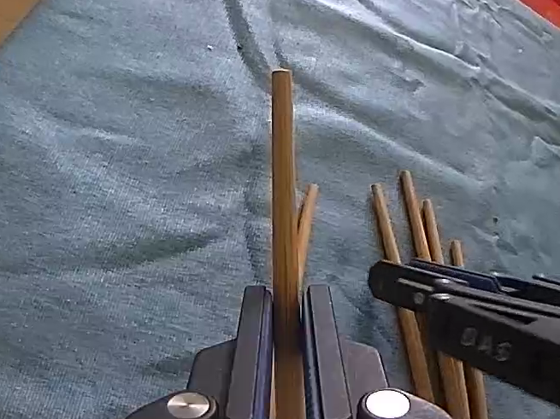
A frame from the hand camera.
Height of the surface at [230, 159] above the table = 0.0 cm.
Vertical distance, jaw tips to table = 8.6 cm.
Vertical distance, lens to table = 20.2 cm.
